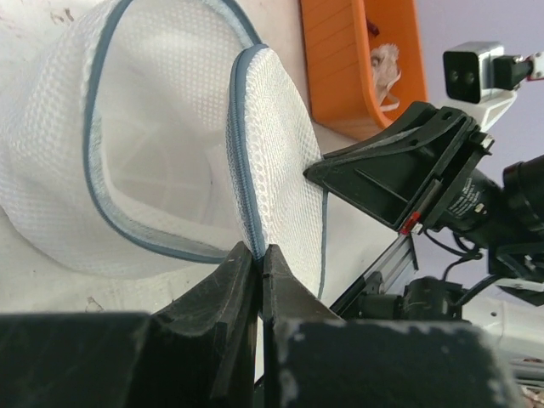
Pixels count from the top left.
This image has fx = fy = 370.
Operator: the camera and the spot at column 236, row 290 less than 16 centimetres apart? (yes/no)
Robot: Yes
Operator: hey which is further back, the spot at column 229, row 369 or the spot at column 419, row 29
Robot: The spot at column 419, row 29
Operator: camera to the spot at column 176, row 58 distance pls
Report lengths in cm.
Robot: 21.5 centimetres
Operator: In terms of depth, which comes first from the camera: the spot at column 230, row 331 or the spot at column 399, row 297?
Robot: The spot at column 230, row 331
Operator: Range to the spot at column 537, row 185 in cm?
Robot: 28.1 centimetres
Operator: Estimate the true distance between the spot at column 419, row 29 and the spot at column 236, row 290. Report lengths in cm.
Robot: 76.8 centimetres
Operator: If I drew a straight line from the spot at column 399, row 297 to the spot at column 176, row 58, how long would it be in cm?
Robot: 46.1 centimetres
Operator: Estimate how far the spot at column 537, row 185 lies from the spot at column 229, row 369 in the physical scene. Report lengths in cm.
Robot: 30.3 centimetres
